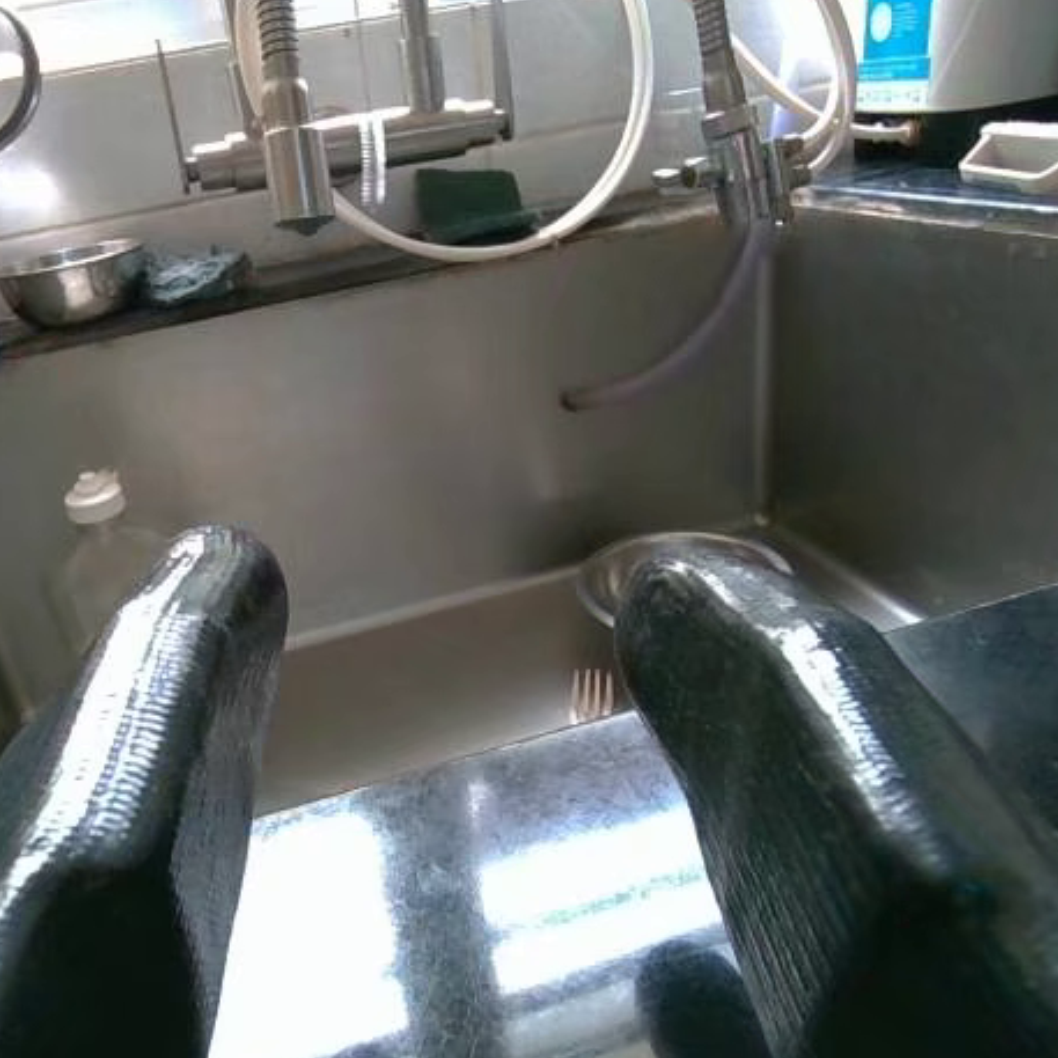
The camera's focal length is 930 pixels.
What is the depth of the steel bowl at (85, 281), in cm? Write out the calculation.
Real size ≈ 7.4 cm
Opposite edges: (8, 301), (143, 267)
Size in the image = √((143 - 8)² + (301 - 267)²) = 139 px
Depth = focal length × real size / size in the image = 930 × 7.4 / 139 = 49.5 cm
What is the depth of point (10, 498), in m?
0.52
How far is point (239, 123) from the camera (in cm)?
51.7
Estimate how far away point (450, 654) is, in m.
0.57
